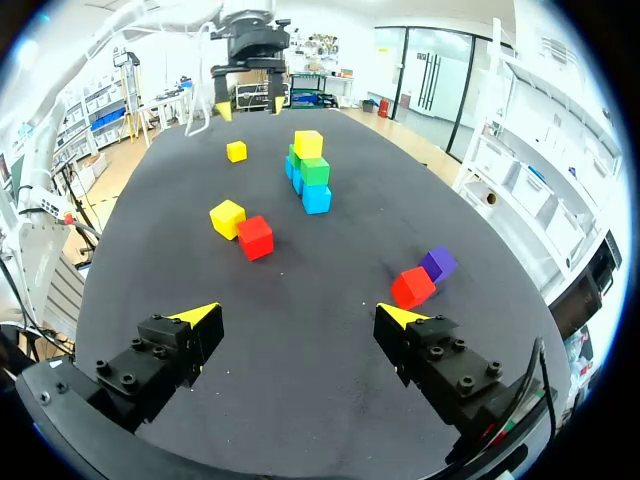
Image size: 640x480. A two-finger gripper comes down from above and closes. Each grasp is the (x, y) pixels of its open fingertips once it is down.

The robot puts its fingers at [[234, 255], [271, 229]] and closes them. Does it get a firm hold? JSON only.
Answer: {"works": true}

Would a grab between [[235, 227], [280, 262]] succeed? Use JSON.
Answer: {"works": false, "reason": "blocked"}

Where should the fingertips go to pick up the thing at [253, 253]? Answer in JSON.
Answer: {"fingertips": [[232, 251], [277, 234]]}

